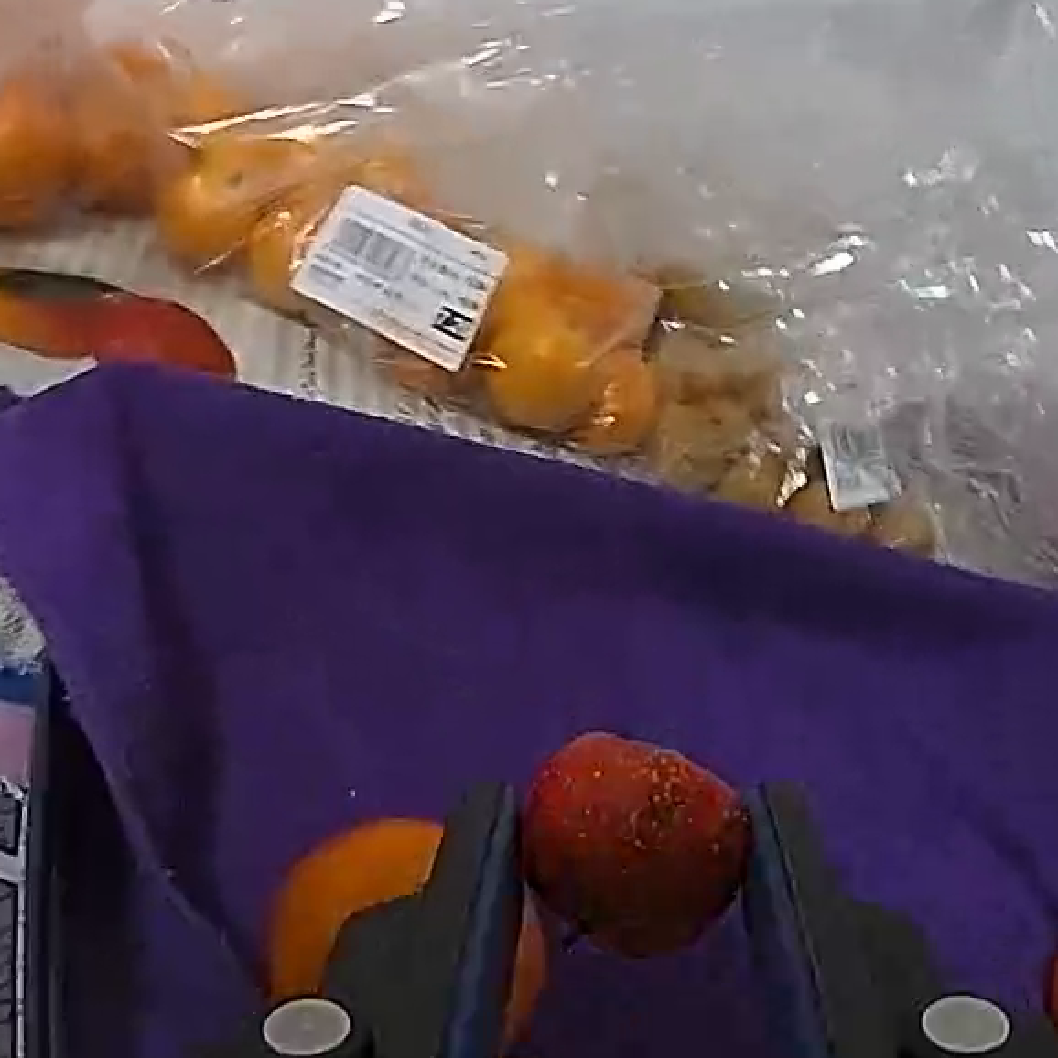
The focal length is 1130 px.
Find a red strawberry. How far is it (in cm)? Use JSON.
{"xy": [641, 842], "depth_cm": 11.0}
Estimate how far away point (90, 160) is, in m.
0.297
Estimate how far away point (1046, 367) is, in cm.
35.5
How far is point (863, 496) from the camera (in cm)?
36.2
